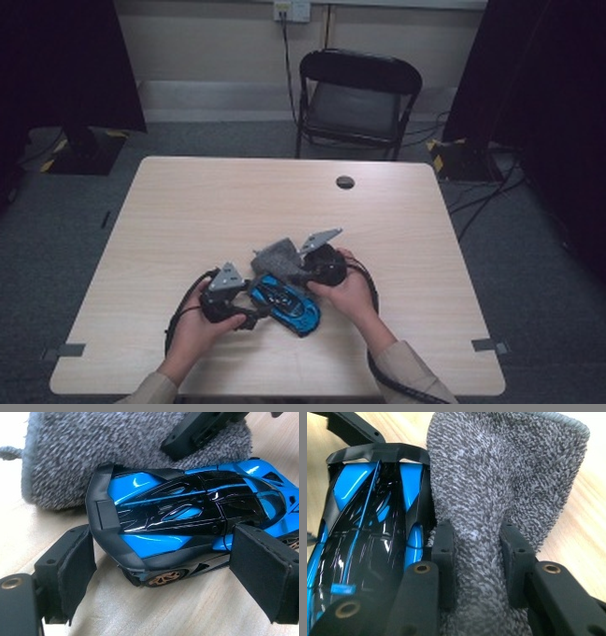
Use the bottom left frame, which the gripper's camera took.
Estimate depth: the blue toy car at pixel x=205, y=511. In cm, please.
9.6
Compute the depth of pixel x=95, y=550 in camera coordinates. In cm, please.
11.1
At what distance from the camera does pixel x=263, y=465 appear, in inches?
5.4
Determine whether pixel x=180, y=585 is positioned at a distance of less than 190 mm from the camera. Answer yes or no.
yes
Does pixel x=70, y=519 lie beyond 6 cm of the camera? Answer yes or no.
yes
